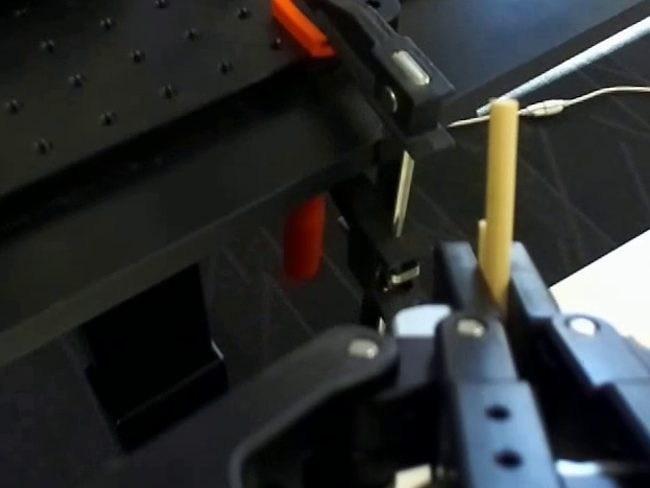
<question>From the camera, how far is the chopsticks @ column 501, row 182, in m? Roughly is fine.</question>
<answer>0.15</answer>
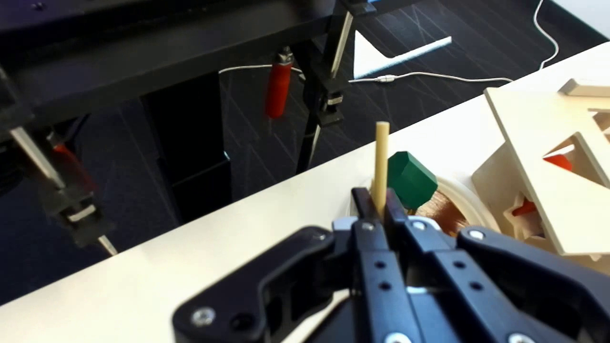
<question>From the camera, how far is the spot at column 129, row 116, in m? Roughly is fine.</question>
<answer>1.30</answer>
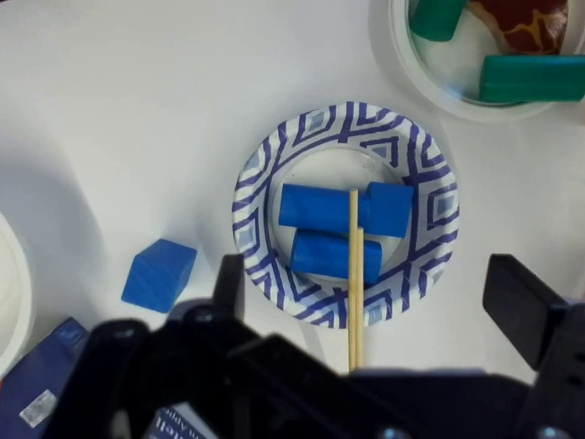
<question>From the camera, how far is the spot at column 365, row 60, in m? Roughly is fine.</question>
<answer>0.32</answer>
